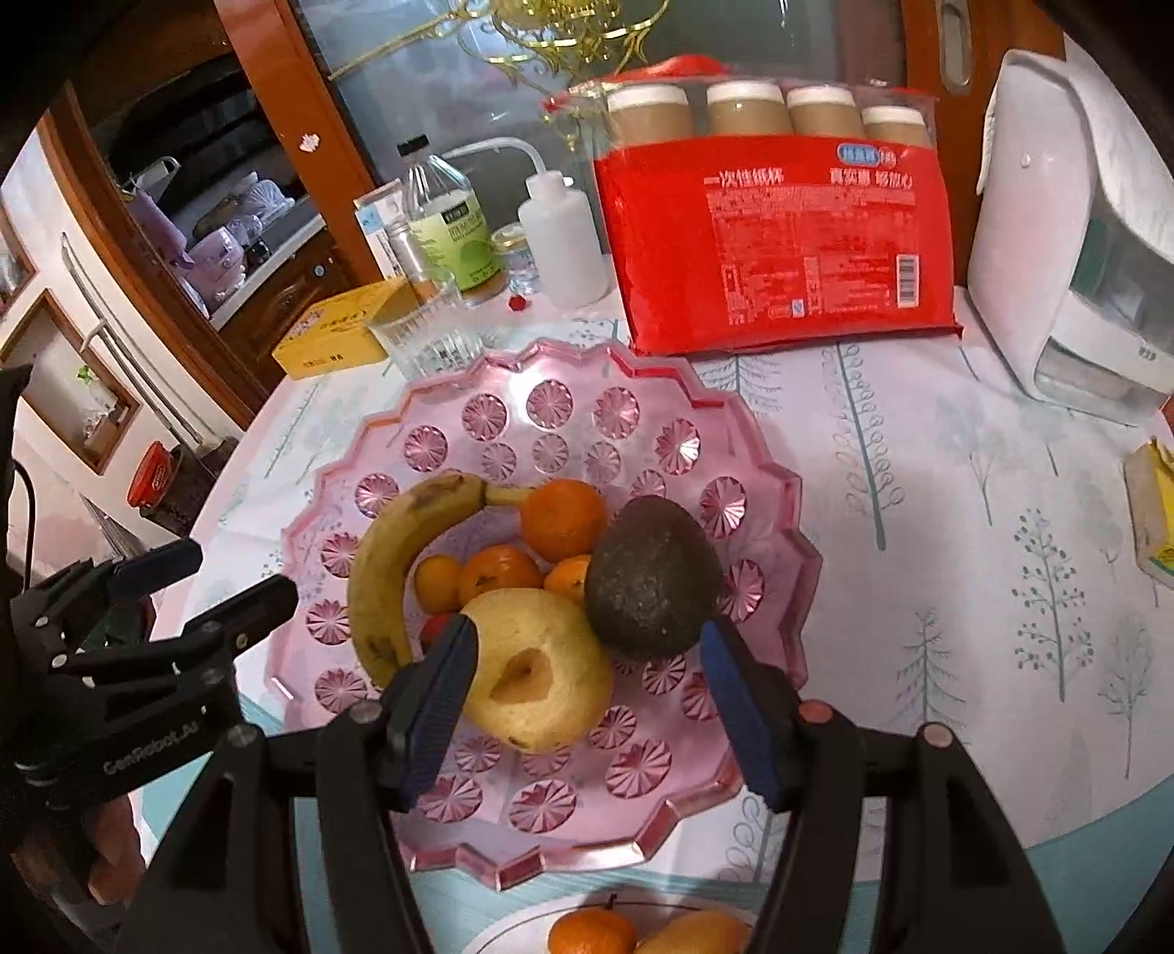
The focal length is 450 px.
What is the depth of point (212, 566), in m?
0.33
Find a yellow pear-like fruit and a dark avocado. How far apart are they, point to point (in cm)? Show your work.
Yellow pear-like fruit: pixel (540, 690), depth ≈ 16.0 cm
Dark avocado: pixel (654, 574), depth ≈ 16.2 cm
Offset across the image ≈ 6.2 cm
Depth offset = 16.2 - 16.0 = 0.2 cm
Straight-line distance = sqrt(offset across the image^2 + depth offset^2) = sqrt(6.2^2 + 0.2^2) = 6.2 cm
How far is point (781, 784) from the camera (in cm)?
6.2
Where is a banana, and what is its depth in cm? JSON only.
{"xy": [450, 498], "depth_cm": 24.6}
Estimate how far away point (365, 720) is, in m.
0.07
